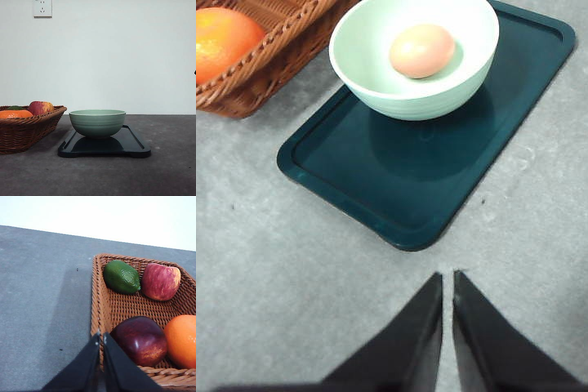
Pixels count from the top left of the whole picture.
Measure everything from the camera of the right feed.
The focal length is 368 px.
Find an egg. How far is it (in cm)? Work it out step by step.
Position in the image: (421, 51)
Endpoints: (392, 65), (451, 35)
Size in pixels = sqrt((451 - 392)**2 + (65 - 35)**2) = 66 px
Actual size ~ 5.7 cm
Depth = focal length * actual size / size in pixels = 368 * 5.7 / 66 = 31.8 cm
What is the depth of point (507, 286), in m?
0.254
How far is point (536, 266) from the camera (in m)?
0.258
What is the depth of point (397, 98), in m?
0.260
